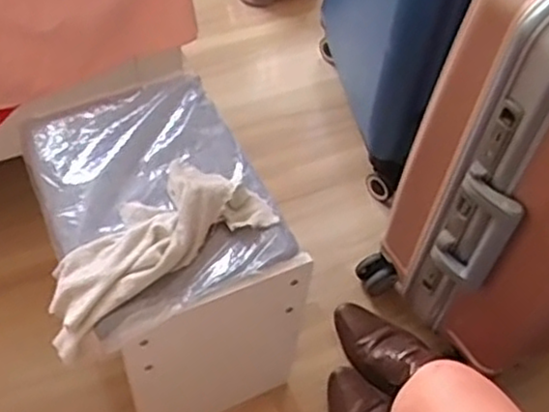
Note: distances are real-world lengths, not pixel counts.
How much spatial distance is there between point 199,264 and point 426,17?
52.4 cm

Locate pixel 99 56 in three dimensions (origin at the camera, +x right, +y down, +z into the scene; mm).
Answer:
(-261, -222, 1031)

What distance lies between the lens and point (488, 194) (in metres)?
0.77

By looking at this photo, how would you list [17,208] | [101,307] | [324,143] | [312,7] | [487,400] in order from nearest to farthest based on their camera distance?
[487,400]
[101,307]
[17,208]
[324,143]
[312,7]

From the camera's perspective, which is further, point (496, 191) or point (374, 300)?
point (374, 300)

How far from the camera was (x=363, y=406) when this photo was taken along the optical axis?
3.266ft

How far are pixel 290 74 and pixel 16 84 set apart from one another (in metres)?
0.76

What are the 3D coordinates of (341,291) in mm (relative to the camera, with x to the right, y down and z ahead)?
(109, 139, 1143)

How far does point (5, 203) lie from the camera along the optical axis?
1.11m

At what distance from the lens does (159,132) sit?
851 mm

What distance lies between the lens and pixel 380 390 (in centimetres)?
102.2

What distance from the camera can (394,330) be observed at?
1.09m

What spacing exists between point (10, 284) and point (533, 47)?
871 millimetres

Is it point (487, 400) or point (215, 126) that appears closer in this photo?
point (487, 400)

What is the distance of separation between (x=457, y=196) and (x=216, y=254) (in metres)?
0.30

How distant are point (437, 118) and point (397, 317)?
0.40 metres

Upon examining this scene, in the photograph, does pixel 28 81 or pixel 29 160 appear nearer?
pixel 29 160

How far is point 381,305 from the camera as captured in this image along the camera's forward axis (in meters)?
1.15

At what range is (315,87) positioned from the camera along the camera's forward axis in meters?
1.61

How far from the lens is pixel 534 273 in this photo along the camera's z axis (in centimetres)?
83.4

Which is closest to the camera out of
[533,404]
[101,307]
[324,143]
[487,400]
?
[487,400]

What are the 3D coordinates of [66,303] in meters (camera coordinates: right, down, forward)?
(-0.214, 0.100, 0.713)

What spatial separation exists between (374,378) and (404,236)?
0.22 m
